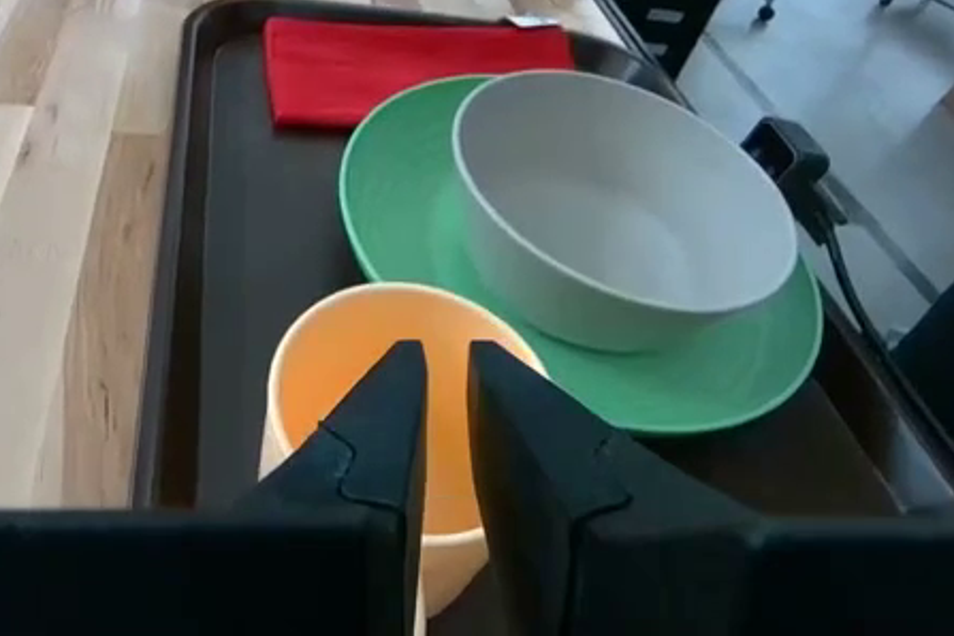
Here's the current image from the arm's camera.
Measured along the approach axis, the fingertips are short of the pale bowl at pixel x=622, y=208 by 29.7 centimetres.
Laterally, the pale bowl at pixel x=622, y=208 lies away from the gripper tips by 12.5 centimetres to the right.
